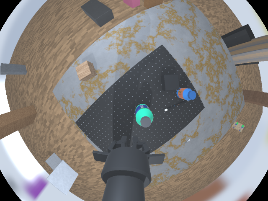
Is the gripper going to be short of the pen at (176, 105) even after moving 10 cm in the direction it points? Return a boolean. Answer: True
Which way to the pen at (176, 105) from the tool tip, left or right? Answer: Right.
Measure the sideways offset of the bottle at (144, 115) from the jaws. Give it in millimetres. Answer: 37 mm to the right.
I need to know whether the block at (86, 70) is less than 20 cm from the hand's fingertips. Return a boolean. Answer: False
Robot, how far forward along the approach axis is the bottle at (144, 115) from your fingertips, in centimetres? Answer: 9.0 cm.
